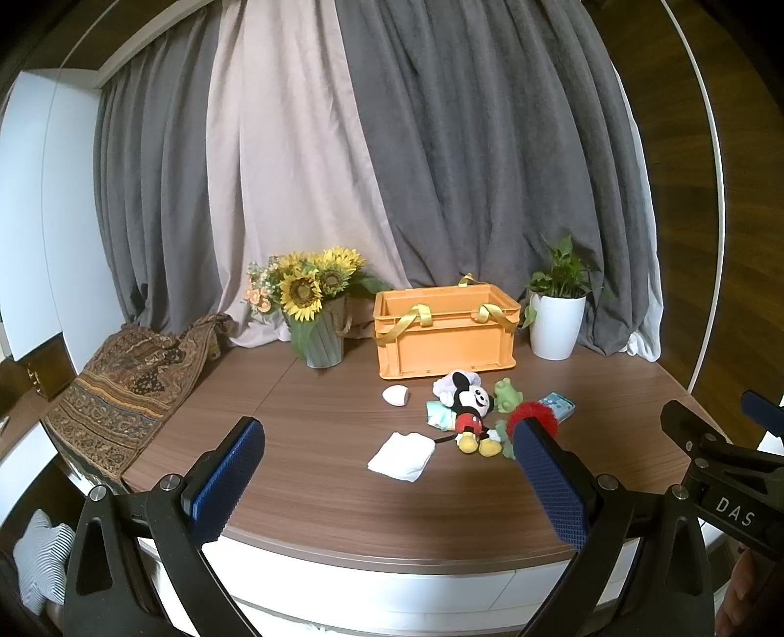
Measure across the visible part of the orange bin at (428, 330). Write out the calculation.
Real size ≈ 28.3 cm
Edges: (375, 336), (518, 322)
Apparent size = √((518 − 375)² + (336 − 322)²) = 144 px
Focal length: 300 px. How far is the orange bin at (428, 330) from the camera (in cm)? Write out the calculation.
Distance from the camera = focal length × real size ÷ apparent size = 300 × 28.3 ÷ 144 = 59.0 cm
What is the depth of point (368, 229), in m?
0.70
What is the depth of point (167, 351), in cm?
74.2
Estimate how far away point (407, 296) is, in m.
0.72
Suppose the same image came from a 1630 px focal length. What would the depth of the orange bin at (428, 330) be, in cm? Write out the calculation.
Distance from the camera = focal length × real size ÷ apparent size = 1630 × 28.3 ÷ 144 = 320.3 cm
